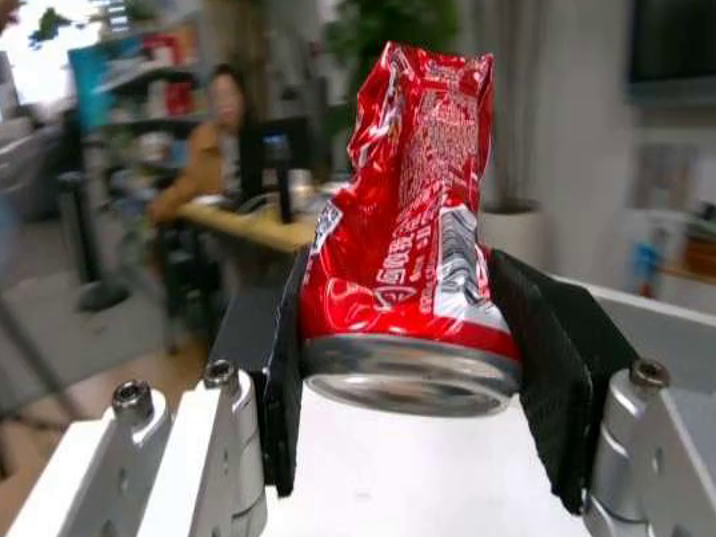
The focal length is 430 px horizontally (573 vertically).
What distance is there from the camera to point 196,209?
6.112ft

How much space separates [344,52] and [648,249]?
6.058 ft

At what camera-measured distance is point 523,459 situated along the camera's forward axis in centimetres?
45.8

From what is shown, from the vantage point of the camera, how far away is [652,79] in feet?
6.122

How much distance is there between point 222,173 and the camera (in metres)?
2.134

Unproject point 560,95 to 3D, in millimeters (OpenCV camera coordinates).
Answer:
(1072, -689, 2299)

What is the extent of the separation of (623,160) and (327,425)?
6.979ft

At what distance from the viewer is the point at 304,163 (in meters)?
1.700

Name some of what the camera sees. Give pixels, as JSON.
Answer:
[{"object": "can", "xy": [404, 235]}]

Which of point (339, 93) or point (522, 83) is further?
point (339, 93)

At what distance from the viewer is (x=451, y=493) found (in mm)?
432

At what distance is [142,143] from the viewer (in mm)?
2918

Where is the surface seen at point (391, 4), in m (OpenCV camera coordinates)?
(0.189, -1.140, 2.497)

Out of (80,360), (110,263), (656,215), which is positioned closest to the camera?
(656,215)

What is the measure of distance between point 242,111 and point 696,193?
2.115 m

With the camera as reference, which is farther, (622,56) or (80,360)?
(80,360)

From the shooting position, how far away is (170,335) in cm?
254.0

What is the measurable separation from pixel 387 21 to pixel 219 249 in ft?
4.554
